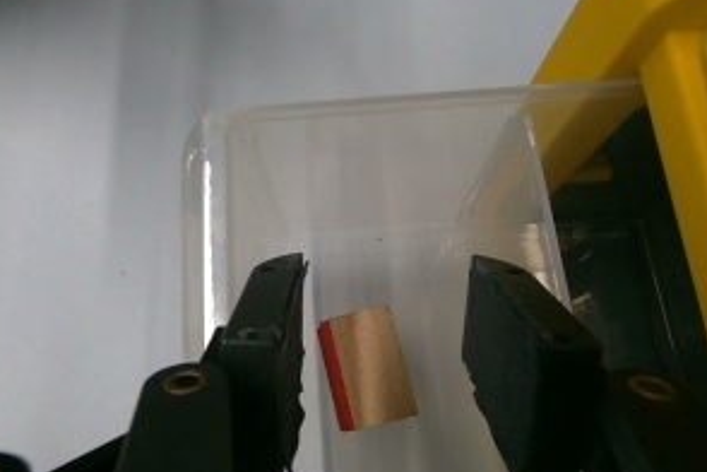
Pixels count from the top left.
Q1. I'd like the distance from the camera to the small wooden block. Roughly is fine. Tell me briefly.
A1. Approximately 7 in.

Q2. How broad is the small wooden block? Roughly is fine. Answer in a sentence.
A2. I'd estimate 1 in.

